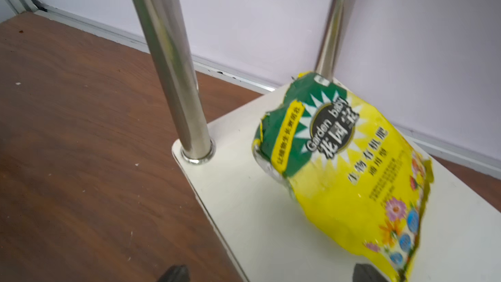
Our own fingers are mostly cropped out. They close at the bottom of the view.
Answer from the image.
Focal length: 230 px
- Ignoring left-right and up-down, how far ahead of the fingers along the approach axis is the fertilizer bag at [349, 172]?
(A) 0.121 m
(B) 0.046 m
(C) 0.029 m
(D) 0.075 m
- D
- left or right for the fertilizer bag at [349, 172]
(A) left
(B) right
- B
